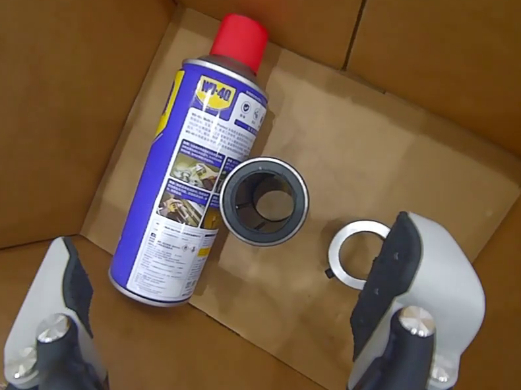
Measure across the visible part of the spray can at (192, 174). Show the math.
Real size ≈ 19.5 cm
Edge pixels: (147, 304), (248, 17)
Size in pixels = √((248 - 147)² + (304 - 17)²) = 304 px
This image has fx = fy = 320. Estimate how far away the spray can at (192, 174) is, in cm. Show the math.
Depth = focal length × real size / size in pixels = 320 × 19.5 / 304 = 20.5 cm
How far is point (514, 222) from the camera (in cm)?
19.7
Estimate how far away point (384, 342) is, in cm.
7.4
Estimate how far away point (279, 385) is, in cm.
22.9
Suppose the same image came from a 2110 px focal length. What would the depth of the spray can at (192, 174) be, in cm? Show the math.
Depth = focal length × real size / size in pixels = 2110 × 19.5 / 304 = 135.3 cm
